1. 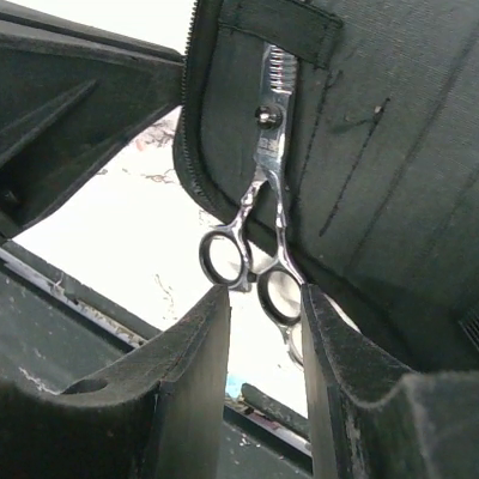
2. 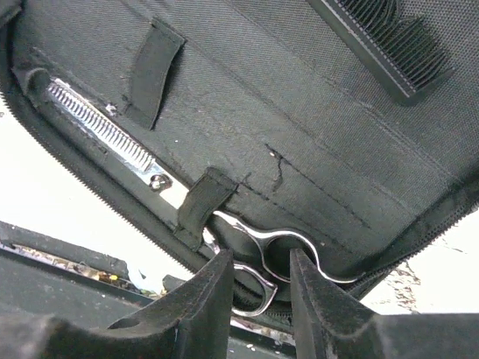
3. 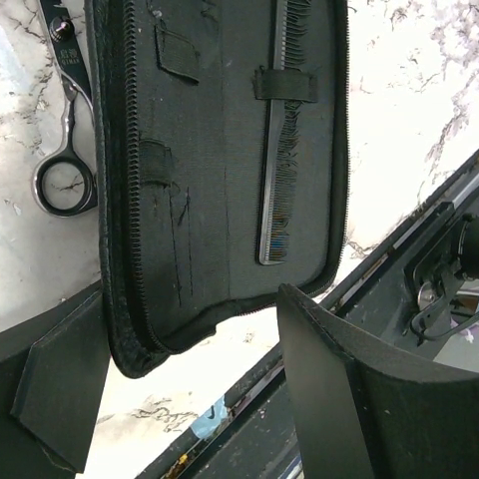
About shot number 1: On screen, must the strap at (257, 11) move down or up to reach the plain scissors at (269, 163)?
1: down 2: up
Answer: 1
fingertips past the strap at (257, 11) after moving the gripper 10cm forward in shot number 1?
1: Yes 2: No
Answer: 1
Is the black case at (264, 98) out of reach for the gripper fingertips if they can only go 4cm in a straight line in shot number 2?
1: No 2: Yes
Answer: 2
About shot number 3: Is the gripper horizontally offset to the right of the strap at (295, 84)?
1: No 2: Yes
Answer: 1
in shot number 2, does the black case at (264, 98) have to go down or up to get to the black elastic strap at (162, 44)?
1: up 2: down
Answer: 1
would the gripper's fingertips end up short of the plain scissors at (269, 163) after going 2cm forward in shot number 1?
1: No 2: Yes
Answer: 2
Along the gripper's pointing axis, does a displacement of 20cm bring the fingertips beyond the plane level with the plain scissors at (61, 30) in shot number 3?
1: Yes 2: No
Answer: 1
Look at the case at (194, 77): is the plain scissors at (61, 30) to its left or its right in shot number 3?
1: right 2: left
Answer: 2
